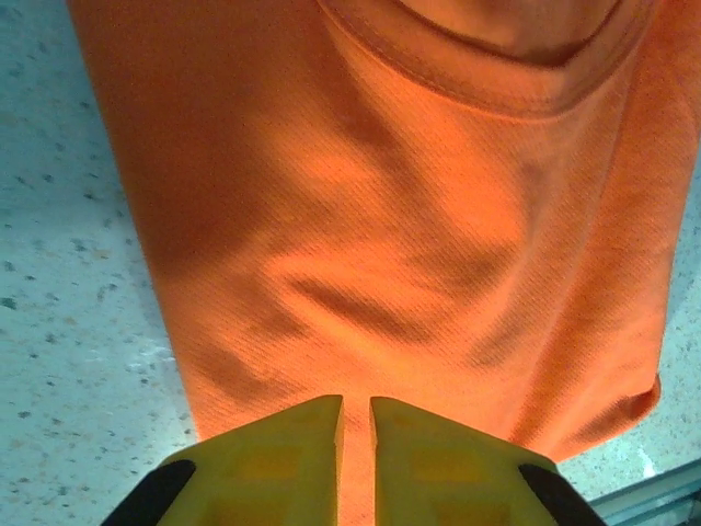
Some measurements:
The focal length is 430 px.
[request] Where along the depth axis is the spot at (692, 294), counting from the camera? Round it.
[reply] Roughly 0.24m
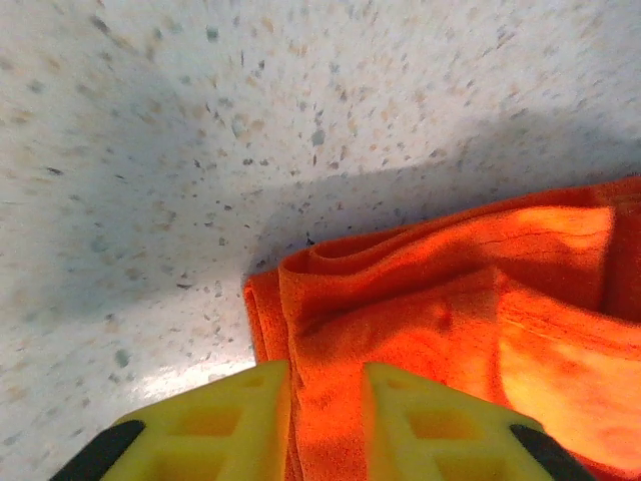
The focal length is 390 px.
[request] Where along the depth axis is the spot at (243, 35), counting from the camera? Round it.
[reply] Roughly 0.10m
